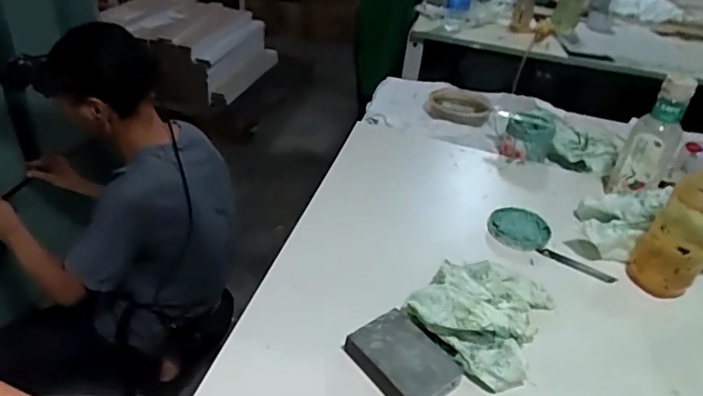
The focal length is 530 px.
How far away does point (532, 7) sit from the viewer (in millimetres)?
1698

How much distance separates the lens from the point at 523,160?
92.4 centimetres

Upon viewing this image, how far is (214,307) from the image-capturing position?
1.253 meters

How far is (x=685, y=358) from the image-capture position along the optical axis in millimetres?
572

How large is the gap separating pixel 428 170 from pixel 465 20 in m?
1.005

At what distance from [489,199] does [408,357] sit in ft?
1.286

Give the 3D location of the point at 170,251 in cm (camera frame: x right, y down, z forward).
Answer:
(-39.4, 11.7, 115.0)

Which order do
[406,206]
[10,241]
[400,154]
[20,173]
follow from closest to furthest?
[406,206], [400,154], [10,241], [20,173]

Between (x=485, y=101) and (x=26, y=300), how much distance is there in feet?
3.942

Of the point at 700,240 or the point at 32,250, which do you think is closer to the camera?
the point at 700,240

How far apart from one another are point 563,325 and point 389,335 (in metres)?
0.215

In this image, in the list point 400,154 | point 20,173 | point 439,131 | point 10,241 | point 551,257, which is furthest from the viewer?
point 20,173

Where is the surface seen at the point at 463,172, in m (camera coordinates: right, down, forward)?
(0.185, -0.042, 0.870)

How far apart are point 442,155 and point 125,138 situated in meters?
0.667

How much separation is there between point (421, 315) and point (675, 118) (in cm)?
49.4

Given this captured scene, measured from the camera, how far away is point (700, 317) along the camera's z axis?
0.627 metres

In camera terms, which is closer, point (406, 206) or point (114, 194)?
point (406, 206)

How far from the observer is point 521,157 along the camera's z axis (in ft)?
3.041

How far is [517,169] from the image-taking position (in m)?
0.902

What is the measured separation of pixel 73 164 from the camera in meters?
1.336

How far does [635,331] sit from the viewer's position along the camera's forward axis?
59.9 centimetres

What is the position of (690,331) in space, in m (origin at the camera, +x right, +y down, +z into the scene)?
(0.392, 0.154, 0.608)

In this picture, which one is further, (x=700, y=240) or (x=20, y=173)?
(x=20, y=173)
